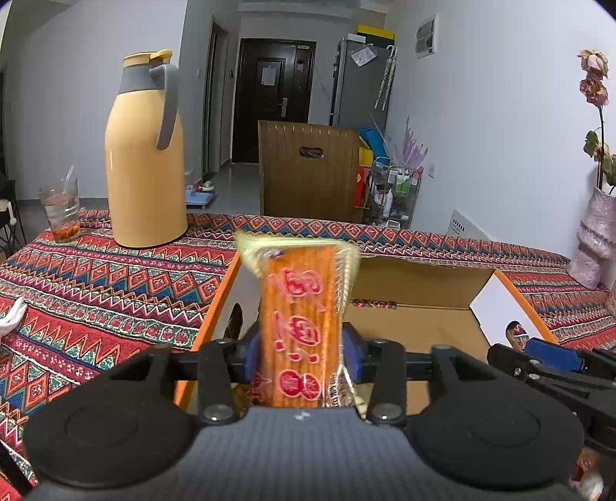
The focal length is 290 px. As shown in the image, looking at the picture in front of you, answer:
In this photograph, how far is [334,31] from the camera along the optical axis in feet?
11.249

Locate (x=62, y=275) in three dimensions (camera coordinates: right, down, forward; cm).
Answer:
(-36.0, 2.7, 31.8)

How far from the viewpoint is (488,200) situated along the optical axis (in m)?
1.109

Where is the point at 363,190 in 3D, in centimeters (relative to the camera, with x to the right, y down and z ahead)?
(39.7, -44.7, 186.4)

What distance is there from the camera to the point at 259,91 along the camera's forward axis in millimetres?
3996

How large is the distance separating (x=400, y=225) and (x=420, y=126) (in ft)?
2.522

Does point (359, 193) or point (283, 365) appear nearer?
point (283, 365)

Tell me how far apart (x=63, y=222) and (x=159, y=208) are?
21.6cm

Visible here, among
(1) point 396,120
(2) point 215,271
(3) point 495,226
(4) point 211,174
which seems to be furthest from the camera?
(4) point 211,174

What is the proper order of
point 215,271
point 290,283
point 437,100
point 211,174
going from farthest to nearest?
point 211,174 > point 437,100 > point 215,271 > point 290,283

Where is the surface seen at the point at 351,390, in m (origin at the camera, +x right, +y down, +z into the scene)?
(0.022, 0.060, 0.120)

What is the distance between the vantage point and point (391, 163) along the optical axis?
2.384 metres

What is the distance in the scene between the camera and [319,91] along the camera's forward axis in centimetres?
402.1

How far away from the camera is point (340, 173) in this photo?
1.059 metres

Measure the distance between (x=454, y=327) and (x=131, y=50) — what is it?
3024mm

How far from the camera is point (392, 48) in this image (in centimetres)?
224.4

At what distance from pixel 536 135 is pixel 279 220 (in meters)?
1.037

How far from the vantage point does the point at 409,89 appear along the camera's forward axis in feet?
6.644

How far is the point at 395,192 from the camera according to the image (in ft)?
5.994

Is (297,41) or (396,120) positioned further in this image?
(297,41)

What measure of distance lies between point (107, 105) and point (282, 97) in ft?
9.149

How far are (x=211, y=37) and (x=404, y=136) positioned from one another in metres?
2.434

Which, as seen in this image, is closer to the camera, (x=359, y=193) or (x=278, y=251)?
(x=278, y=251)
